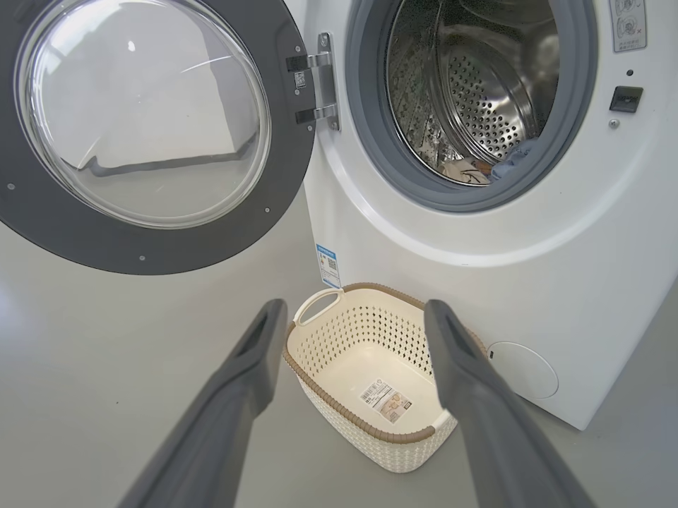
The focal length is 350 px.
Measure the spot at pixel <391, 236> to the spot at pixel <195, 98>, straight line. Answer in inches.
13.2
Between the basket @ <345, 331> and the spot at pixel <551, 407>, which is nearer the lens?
spot at pixel <551, 407>
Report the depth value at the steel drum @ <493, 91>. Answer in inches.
25.5
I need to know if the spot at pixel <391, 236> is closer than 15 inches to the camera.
no
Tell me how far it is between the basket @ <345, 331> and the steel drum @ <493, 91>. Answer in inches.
20.8
